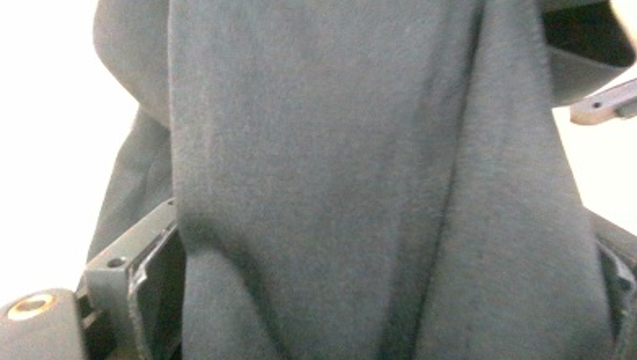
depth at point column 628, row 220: 6.9 in
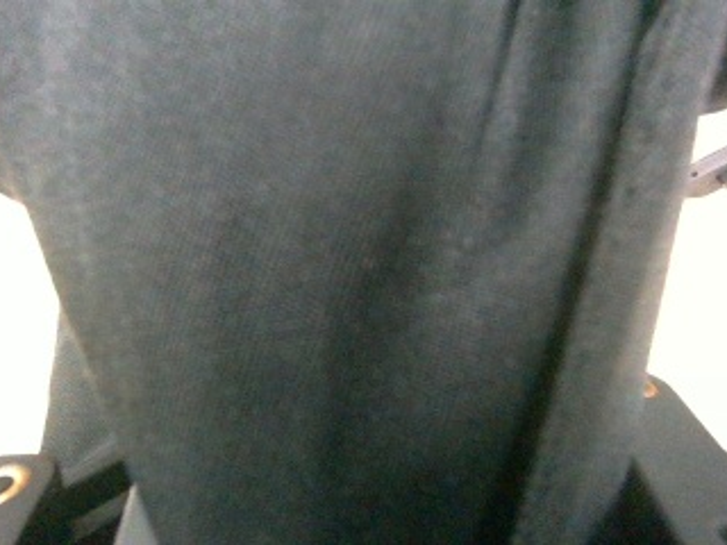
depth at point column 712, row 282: 9.7 in
